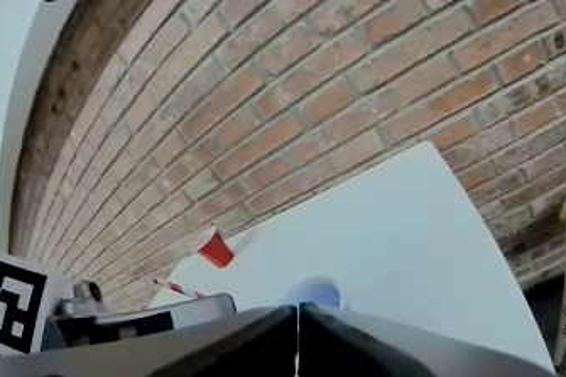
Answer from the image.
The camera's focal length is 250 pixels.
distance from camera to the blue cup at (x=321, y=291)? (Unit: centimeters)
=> Approx. 22.0 centimetres.
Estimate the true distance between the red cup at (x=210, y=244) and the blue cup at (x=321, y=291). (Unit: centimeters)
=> Approx. 38.2 centimetres.
